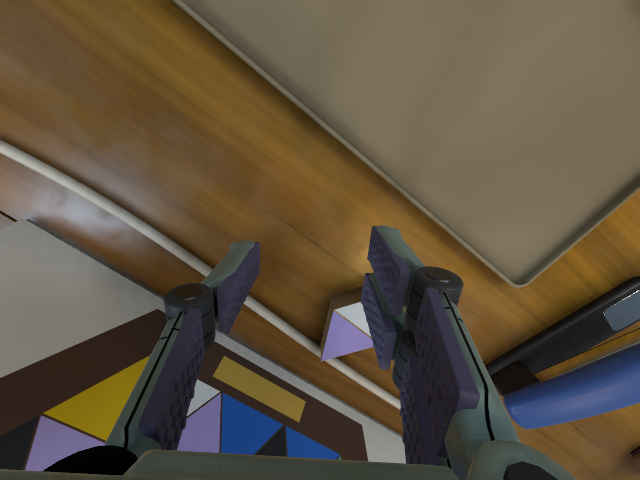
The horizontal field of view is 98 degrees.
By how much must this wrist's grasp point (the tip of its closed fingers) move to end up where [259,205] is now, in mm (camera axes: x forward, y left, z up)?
(67, 39, 42)

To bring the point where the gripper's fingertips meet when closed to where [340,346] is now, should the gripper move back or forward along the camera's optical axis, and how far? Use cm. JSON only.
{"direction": "forward", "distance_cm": 8.6}

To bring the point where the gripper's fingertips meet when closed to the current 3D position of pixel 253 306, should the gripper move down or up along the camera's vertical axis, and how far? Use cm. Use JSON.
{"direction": "down", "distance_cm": 3.4}

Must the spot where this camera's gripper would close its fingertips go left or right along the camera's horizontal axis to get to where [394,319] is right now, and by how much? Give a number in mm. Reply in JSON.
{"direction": "right", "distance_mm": 33}

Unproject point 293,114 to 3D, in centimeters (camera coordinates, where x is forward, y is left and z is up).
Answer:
(17.6, 1.7, 7.9)

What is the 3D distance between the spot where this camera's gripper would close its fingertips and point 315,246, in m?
0.079

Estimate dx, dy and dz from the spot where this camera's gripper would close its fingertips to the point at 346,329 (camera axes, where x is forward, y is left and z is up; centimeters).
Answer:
(8.0, -2.4, -5.0)

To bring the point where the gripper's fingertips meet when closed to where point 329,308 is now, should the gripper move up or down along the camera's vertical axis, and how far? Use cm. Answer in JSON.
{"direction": "down", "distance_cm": 3.7}

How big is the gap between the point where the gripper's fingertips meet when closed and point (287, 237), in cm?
8.1

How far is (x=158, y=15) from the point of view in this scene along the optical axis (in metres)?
0.158

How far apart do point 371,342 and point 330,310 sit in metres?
0.039

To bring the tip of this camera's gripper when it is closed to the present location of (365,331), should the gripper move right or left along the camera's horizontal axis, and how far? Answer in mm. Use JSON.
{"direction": "right", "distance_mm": 38}

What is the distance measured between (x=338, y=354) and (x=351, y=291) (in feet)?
0.165

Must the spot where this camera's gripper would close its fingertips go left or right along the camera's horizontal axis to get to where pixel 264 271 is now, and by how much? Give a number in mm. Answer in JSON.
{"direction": "left", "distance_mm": 39}

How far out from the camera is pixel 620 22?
157 mm

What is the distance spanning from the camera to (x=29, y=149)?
0.182 m

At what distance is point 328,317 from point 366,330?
31mm

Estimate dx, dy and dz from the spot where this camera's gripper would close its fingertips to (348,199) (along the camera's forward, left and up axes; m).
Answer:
(0.066, -0.024, 0.046)

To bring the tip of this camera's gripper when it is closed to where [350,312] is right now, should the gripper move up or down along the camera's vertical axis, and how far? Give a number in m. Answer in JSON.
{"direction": "down", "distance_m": 0.036}

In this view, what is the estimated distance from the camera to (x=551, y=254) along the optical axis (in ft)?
0.667
